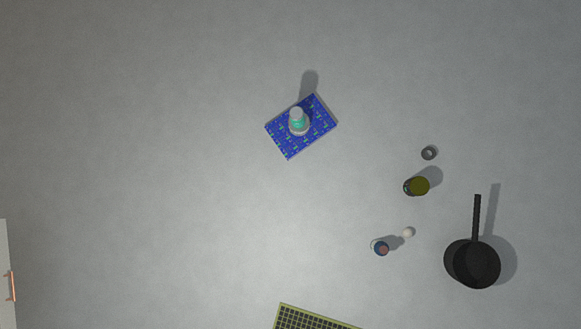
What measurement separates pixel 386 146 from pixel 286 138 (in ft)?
1.34

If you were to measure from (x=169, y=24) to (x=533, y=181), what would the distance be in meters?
1.65

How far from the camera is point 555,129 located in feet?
4.54

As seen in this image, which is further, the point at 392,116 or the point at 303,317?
the point at 392,116

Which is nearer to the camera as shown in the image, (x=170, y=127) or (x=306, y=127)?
(x=306, y=127)

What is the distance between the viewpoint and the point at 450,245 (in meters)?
1.34

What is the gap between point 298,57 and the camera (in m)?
1.51

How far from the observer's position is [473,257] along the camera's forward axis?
134.5cm

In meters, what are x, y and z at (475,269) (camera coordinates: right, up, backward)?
(0.703, -0.400, -1.339)

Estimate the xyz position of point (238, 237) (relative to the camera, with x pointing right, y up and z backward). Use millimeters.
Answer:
(-213, -297, -1431)

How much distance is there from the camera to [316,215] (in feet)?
4.65

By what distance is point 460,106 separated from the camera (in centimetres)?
142.4

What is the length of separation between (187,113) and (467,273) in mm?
1298

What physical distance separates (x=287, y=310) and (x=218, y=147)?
0.71 meters

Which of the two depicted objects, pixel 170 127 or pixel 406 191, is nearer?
pixel 406 191

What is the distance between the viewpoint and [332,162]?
1.44 meters

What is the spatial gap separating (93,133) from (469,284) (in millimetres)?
1646

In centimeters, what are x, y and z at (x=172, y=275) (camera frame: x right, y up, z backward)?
(-47.9, -45.1, -143.3)

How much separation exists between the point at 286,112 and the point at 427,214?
2.283 feet

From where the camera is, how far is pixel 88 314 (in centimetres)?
144.1

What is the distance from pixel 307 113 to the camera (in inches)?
56.74
